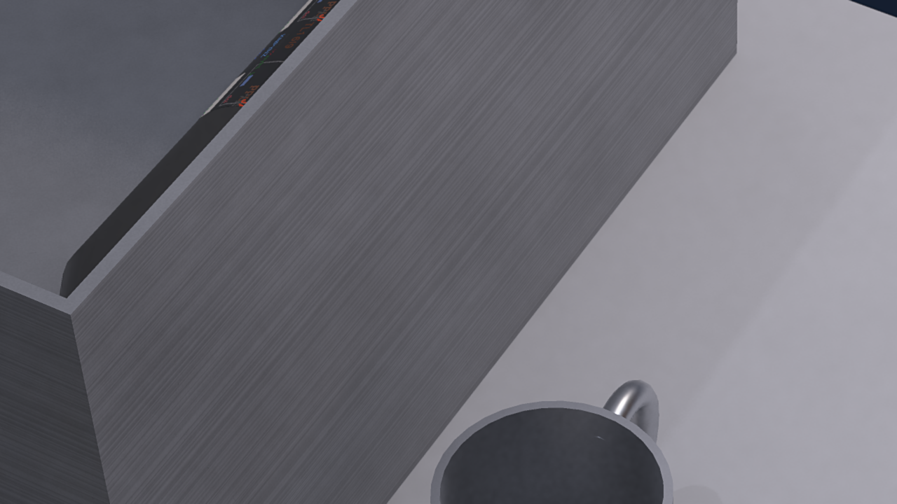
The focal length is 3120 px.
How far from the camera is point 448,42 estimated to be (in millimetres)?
1006

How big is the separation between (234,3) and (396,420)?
0.887ft

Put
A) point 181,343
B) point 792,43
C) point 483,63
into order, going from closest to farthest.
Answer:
1. point 181,343
2. point 483,63
3. point 792,43

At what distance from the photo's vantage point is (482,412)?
1.116 meters

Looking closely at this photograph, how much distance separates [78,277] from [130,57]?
8.25 inches

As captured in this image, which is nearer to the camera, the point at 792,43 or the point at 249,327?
the point at 249,327

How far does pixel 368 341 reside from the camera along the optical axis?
1.030m

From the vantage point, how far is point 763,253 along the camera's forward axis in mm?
1164

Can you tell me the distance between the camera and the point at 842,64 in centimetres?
123.6

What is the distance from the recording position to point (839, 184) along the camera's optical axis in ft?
3.897

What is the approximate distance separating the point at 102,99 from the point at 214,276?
1.102 feet

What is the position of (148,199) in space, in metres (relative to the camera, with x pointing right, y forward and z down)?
(-0.104, 1.078, -0.018)

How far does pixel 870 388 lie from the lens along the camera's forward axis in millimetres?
1114

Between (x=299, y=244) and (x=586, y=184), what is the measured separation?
213 mm

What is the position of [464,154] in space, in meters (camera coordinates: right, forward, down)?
(0.005, 1.047, -0.033)

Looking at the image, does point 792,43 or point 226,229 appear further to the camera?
point 792,43

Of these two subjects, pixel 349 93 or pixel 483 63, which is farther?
pixel 483 63

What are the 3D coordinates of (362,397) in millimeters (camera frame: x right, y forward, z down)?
(-29, 1041, 49)

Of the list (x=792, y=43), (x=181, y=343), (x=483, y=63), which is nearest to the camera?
(x=181, y=343)

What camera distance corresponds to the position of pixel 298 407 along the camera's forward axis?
1.000 metres

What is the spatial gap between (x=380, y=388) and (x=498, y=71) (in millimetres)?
114

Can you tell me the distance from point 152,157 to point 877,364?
0.970 feet

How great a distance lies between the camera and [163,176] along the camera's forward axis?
3.568 feet
